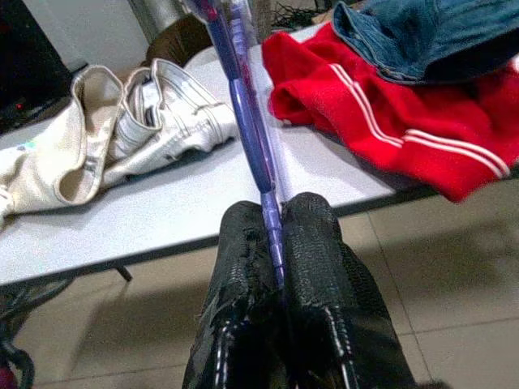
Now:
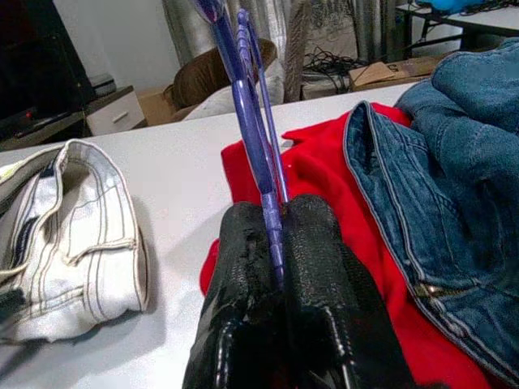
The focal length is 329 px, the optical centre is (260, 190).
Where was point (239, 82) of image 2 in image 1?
moved
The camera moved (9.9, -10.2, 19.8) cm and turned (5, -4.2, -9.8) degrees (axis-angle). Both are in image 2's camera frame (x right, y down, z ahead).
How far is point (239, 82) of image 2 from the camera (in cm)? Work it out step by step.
Same point in image 1: it moved, so can't triangulate
Estimated depth ~ 8.1 cm
